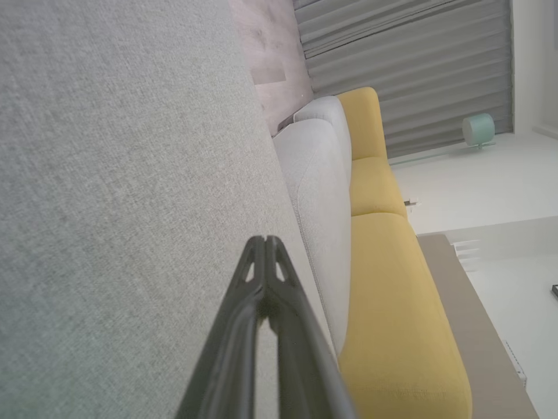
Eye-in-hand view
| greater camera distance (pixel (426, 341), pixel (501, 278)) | pixel (501, 278) |
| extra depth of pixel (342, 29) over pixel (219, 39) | 2.9 meters |
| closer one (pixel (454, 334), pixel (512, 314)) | pixel (454, 334) |
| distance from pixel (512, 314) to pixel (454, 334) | 0.6 meters |
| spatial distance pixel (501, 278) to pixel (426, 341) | 1.3 meters |
